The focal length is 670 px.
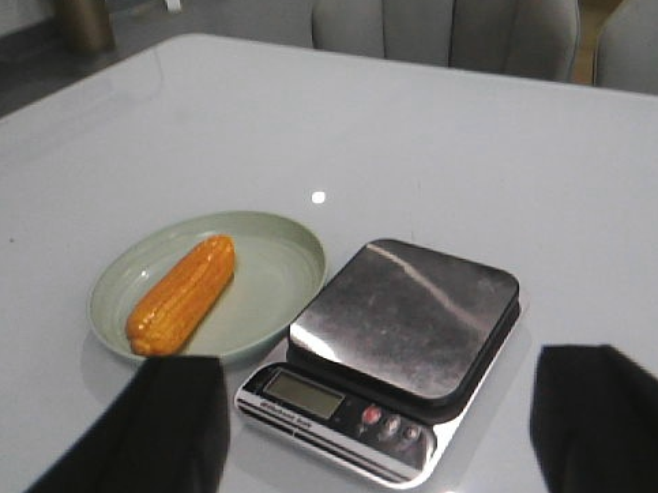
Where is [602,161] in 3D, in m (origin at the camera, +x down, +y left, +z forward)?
(-0.092, -0.295, 0.709)

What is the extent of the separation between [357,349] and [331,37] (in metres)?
0.900

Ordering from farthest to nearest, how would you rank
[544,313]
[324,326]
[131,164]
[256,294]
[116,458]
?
1. [131,164]
2. [256,294]
3. [544,313]
4. [324,326]
5. [116,458]

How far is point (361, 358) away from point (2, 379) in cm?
28.8

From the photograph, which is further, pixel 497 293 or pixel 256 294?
pixel 256 294

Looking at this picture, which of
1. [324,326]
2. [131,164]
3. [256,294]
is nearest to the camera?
[324,326]

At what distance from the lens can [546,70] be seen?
107.3cm

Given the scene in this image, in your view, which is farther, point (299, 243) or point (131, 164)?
point (131, 164)

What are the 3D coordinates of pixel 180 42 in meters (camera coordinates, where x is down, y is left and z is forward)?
(-0.357, 0.260, 1.181)

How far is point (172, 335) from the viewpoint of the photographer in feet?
1.687

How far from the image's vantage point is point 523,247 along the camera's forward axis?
60.2 cm

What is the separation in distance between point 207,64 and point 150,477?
41.59 inches

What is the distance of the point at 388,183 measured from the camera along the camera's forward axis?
0.719 meters

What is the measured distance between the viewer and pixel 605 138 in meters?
0.749

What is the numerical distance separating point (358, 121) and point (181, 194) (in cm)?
24.8

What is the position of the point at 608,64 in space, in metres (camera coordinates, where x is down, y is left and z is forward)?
(-0.284, -0.436, 1.021)

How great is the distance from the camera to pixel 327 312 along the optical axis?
1.640ft

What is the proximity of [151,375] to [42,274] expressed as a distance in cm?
59.5

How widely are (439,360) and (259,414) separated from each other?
0.124 metres

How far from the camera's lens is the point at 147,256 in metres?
0.625

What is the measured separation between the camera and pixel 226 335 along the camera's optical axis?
1.766 feet

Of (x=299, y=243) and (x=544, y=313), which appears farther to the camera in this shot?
(x=299, y=243)

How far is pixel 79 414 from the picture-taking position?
0.504m
